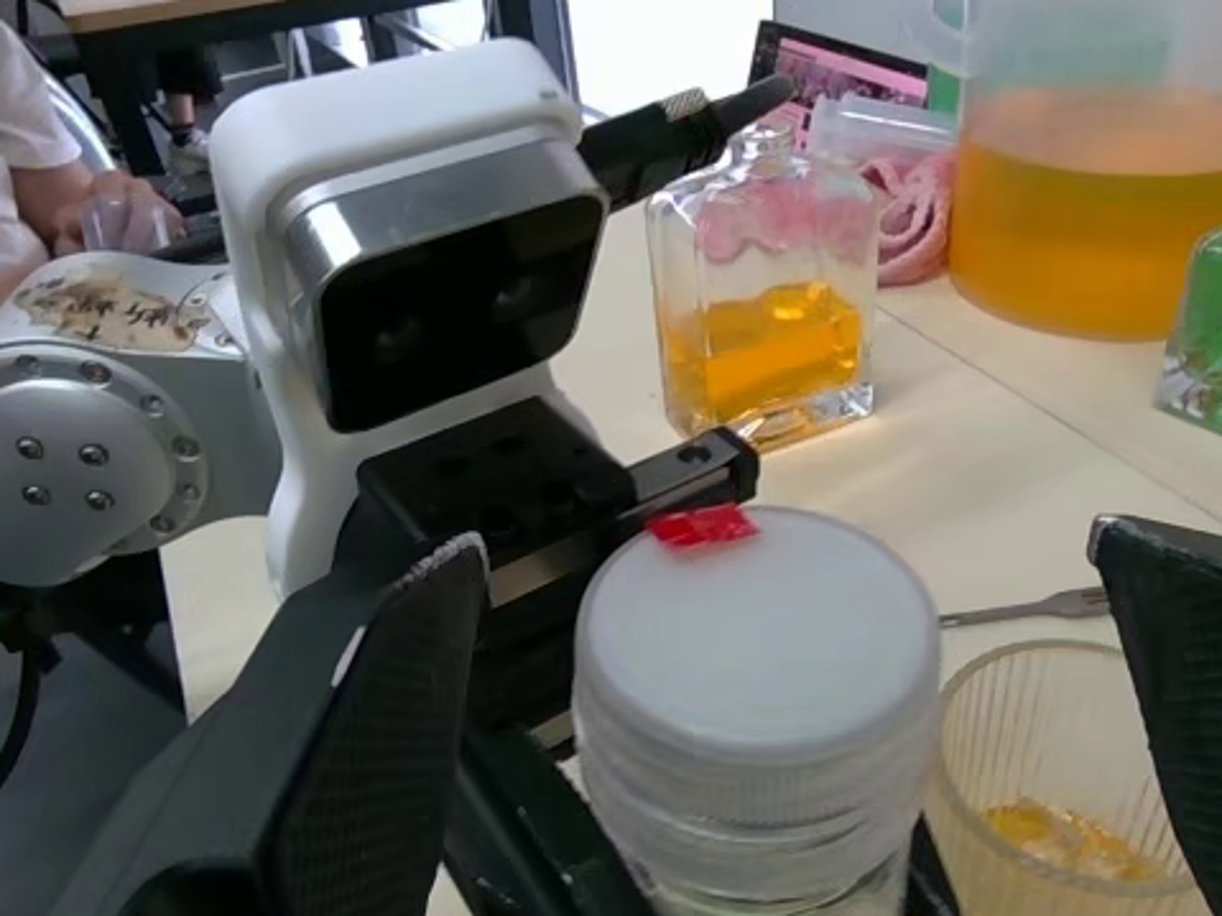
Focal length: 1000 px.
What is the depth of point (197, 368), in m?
0.202
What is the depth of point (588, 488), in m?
0.153
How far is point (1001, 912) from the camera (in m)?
0.215
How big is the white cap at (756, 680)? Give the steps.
Real size: about 4.3 cm
Edge pixels: (756, 509), (756, 899)
Size in the image = 899 - 509 = 390 px
